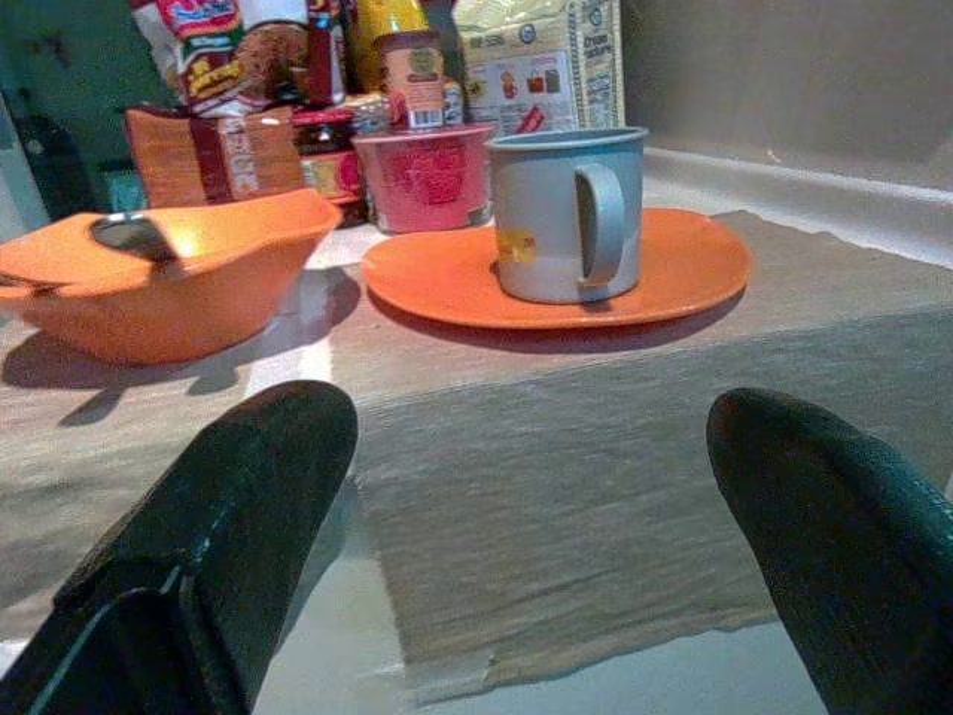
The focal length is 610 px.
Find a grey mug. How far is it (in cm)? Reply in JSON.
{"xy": [566, 215], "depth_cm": 28.5}
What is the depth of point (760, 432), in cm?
8.7
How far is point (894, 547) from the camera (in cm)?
6.1
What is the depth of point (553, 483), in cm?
28.2
